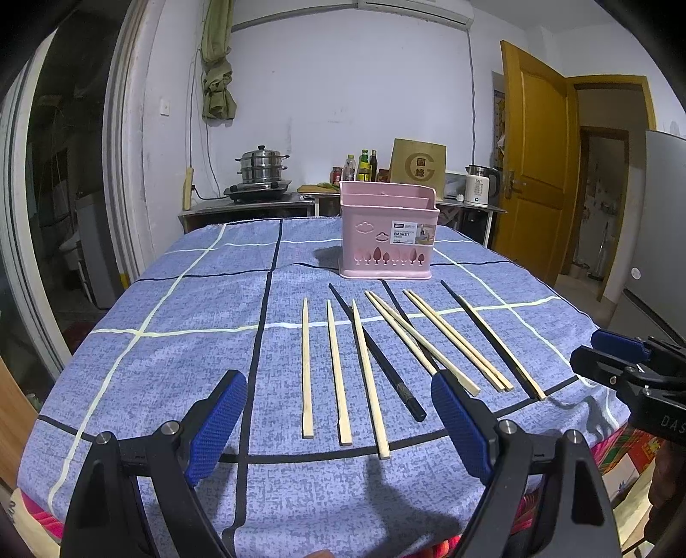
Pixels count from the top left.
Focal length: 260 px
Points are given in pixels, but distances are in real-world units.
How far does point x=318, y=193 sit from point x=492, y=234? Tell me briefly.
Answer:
Best guess: 111.1 centimetres.
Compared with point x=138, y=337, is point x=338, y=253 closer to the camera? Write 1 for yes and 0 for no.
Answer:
0
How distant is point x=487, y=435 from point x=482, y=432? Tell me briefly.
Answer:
About 0.2 centimetres.
